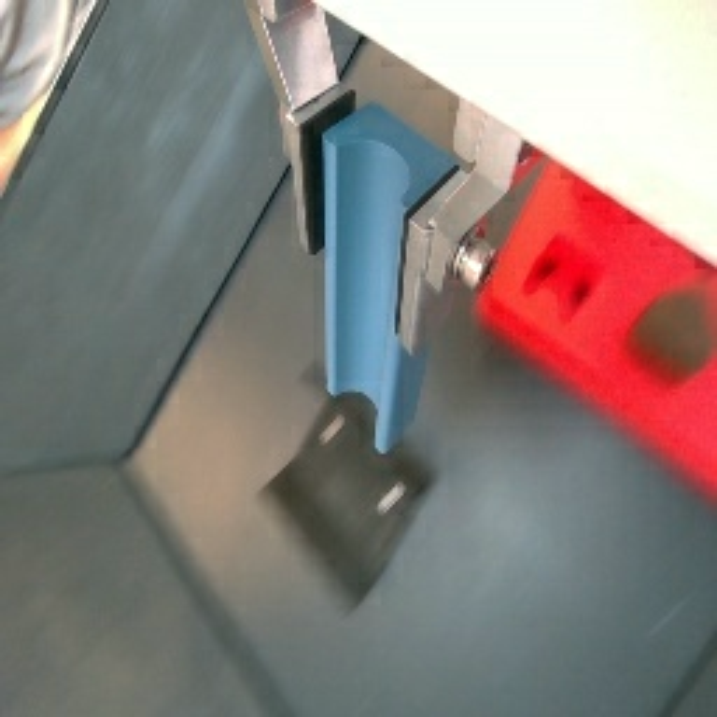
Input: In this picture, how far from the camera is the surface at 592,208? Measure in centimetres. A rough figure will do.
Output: 34
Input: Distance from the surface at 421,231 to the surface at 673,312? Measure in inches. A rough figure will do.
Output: 9
